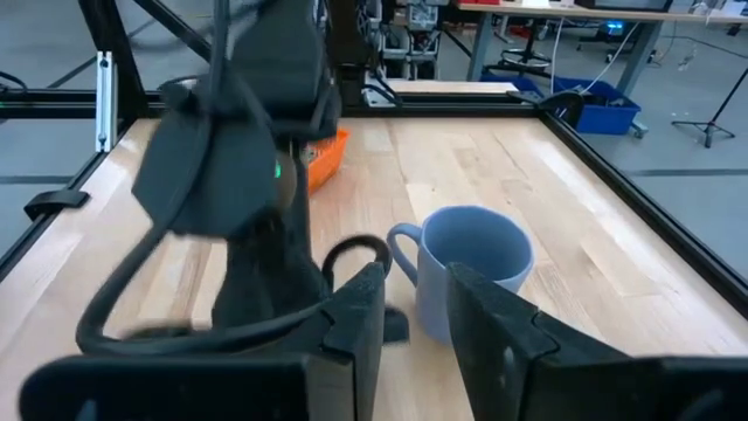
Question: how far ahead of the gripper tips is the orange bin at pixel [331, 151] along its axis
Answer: approximately 0.383 m

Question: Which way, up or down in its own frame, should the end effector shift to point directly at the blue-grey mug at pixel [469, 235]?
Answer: down

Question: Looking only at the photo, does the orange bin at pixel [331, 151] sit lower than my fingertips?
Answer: no

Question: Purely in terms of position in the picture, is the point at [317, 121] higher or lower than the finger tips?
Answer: higher

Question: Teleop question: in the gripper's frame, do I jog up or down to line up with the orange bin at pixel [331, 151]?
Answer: down

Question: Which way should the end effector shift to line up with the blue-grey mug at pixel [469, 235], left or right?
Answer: right

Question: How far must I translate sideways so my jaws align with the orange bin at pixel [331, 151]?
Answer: left by 0.068 m

